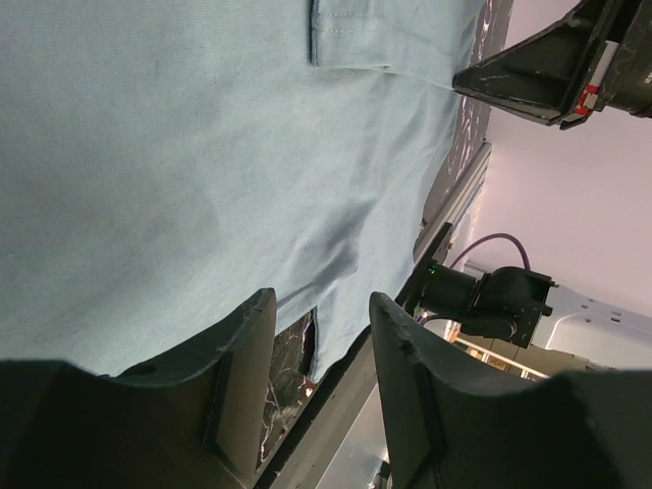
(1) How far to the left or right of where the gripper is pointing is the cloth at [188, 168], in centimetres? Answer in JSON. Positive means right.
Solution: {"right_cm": -5.0}
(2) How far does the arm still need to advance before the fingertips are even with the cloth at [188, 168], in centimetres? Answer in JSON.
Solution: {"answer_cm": 3.5}
